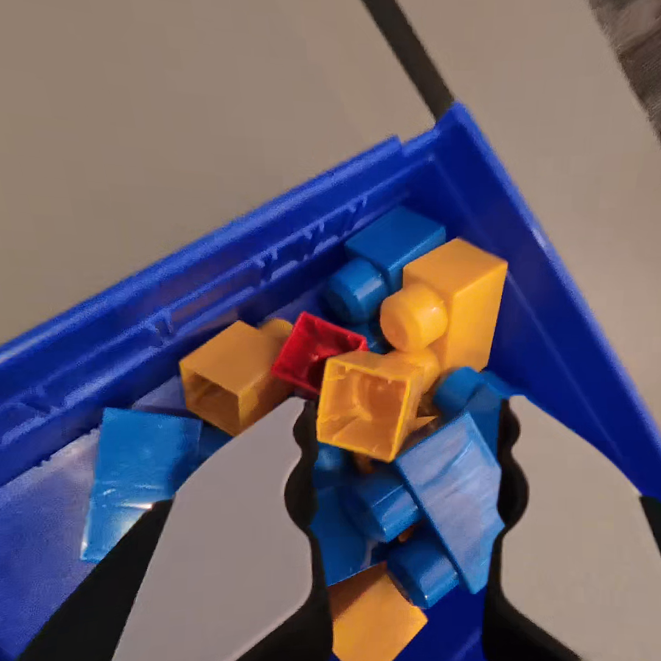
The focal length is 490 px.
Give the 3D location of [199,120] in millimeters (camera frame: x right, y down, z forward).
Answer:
(-60, -100, 299)

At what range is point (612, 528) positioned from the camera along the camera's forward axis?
73mm

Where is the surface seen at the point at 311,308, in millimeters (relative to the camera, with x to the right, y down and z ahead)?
(-6, -6, 282)

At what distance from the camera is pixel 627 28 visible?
150.7 cm

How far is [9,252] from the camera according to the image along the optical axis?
0.260 metres

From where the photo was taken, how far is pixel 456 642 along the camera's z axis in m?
0.211

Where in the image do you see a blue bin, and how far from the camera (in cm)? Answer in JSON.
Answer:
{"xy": [556, 327], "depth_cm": 22.2}

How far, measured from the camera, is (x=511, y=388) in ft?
0.793

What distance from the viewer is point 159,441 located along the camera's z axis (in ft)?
0.716

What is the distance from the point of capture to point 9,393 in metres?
0.168

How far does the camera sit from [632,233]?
0.363 m
